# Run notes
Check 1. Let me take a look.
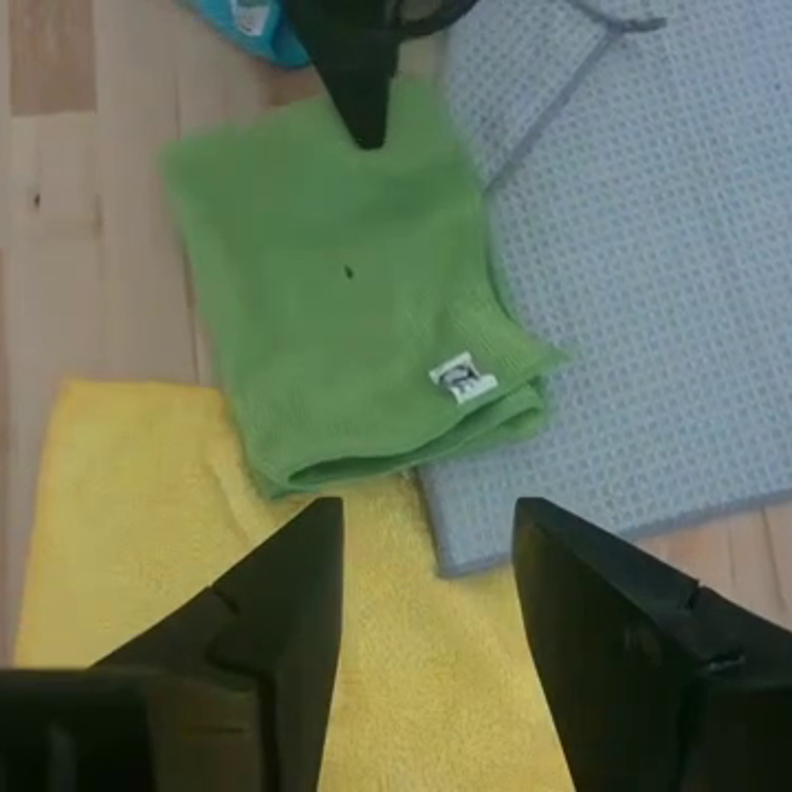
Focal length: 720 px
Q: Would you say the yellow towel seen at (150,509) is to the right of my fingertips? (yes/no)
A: no
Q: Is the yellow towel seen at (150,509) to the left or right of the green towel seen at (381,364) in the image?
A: left
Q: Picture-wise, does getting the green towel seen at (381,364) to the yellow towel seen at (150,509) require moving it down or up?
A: down
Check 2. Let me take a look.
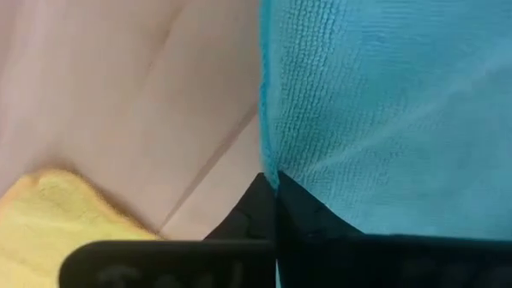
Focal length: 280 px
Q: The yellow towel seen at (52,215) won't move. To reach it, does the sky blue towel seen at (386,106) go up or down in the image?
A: down
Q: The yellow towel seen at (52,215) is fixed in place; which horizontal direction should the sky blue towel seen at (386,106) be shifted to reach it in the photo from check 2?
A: left
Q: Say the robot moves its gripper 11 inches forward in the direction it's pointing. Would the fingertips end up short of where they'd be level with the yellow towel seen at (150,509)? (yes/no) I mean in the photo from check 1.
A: no
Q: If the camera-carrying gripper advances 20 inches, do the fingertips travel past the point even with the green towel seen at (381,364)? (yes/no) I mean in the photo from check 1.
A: yes
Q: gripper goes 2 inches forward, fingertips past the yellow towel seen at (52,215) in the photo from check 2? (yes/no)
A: yes
